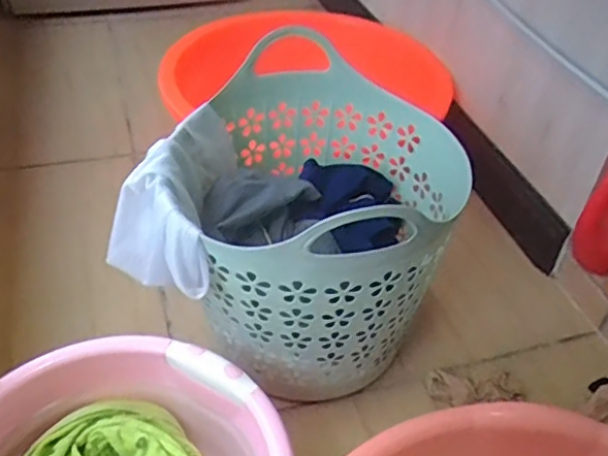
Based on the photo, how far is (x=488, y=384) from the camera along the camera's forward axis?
2.747 ft

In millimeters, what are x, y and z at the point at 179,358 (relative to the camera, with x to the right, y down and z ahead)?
(-138, 145, 702)

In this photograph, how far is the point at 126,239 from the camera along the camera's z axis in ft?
2.39

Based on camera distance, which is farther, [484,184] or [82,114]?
[82,114]

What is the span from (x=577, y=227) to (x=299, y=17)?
32.00 inches

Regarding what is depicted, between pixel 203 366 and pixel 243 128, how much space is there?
13.25 inches

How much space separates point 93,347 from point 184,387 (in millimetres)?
109

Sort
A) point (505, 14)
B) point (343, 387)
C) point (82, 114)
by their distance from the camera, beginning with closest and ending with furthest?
point (343, 387) → point (505, 14) → point (82, 114)

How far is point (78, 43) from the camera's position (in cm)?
162.4

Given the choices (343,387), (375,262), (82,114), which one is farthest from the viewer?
(82,114)

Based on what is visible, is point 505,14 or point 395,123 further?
point 505,14

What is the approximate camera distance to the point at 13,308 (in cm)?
92.6

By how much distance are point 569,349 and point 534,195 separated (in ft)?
0.86

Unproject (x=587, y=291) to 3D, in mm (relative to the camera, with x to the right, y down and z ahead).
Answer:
(432, 97, 963)

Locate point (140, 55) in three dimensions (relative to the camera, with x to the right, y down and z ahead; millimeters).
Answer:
(-408, -432, 1584)

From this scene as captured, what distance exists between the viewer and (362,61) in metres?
1.47

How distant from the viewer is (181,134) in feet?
2.50

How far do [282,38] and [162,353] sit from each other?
0.43m

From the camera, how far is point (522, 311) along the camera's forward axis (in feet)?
3.35

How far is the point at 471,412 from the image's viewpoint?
0.61 metres

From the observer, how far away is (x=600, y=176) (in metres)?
0.93

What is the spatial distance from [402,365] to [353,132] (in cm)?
33.6

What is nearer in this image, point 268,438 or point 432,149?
point 268,438
